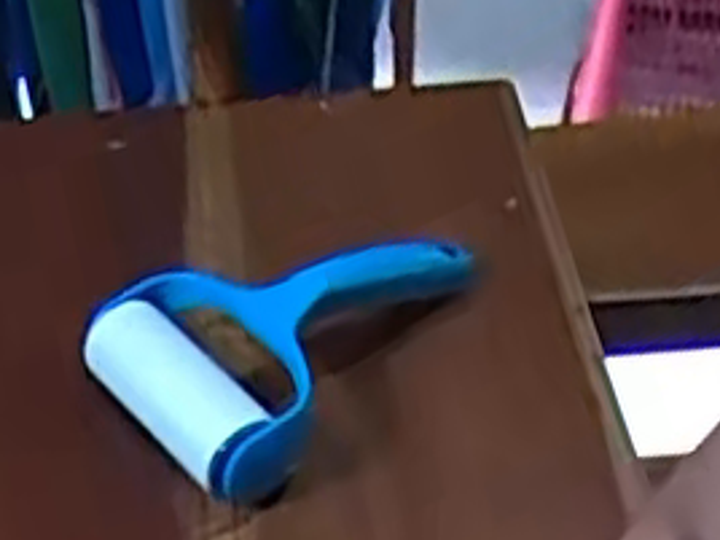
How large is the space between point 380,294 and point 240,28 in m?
0.733

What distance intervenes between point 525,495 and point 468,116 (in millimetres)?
295

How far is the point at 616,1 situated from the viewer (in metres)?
2.143

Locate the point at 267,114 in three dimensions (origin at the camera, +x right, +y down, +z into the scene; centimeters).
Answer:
(-5.4, -9.1, 93.8)

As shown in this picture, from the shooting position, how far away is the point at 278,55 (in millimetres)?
1479

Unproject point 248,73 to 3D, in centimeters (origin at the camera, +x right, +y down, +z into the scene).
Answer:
(-10.2, -17.9, 147.5)

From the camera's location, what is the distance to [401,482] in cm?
72.2

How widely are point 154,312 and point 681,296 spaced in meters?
0.606

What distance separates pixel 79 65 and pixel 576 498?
103.1 centimetres

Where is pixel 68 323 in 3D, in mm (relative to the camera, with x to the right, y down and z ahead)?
(-159, 29, 871)

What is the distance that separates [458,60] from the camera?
2.627m

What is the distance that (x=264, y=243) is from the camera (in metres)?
0.914

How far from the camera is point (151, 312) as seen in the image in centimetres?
73.7

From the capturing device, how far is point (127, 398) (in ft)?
2.342

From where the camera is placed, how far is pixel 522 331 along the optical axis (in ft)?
2.818

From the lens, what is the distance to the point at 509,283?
33.97 inches

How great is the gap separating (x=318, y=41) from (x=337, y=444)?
29.32 inches
